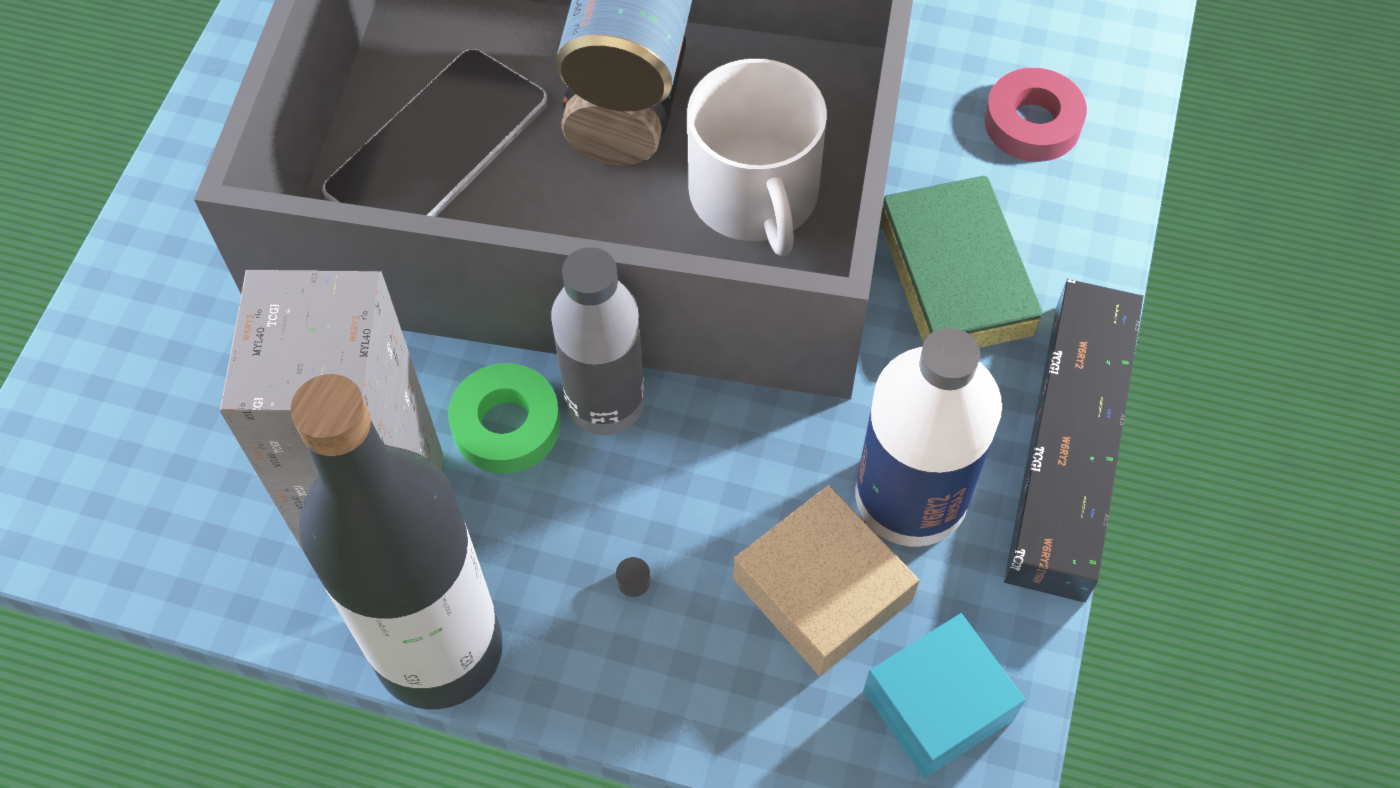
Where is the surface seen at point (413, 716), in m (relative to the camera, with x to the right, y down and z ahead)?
(-0.166, 0.187, 0.899)

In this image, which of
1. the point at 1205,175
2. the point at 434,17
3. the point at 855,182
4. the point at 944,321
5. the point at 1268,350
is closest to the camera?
the point at 944,321

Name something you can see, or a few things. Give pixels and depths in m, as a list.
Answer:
- cap (633,576): 0.914 m
- box (824,579): 0.889 m

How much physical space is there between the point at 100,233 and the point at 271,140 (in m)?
0.16

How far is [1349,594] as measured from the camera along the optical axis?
74.99 inches

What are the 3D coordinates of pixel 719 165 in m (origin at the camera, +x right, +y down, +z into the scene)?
(0.012, -0.144, 0.977)

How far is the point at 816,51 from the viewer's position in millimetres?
1116

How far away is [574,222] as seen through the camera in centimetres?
104.7

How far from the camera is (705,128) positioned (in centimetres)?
104.4

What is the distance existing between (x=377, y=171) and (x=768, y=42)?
29.5 cm

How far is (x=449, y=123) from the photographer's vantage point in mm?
1077

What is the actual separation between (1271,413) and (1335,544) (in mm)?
191

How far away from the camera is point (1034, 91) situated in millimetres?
1083

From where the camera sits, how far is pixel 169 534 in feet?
3.09

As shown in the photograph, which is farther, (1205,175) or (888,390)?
(1205,175)

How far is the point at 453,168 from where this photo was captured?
1.06m

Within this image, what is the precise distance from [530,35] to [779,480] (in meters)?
0.39

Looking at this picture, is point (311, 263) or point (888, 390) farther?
point (311, 263)
